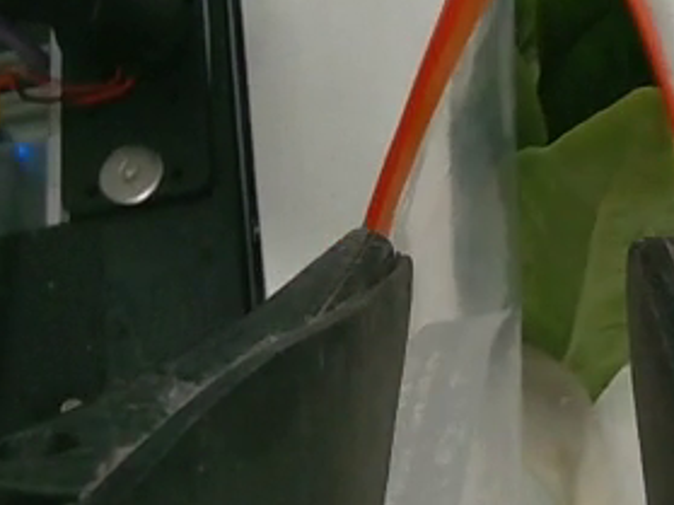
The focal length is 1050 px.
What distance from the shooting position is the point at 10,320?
1.650 ft

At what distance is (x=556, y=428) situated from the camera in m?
0.43

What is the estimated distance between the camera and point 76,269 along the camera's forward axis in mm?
505

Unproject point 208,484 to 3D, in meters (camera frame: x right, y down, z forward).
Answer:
(-0.007, 0.013, 0.066)

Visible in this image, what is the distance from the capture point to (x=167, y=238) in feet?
1.64

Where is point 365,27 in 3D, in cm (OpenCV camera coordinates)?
(1.5, -11.3, 52.3)

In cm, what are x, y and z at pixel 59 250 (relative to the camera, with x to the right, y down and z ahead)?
(-12.3, -0.3, 51.0)

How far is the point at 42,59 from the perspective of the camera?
54.3cm

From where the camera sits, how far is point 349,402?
110 millimetres

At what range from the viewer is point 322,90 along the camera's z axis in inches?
20.33

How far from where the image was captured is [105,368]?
0.48 m

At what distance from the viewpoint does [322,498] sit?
10.0 cm
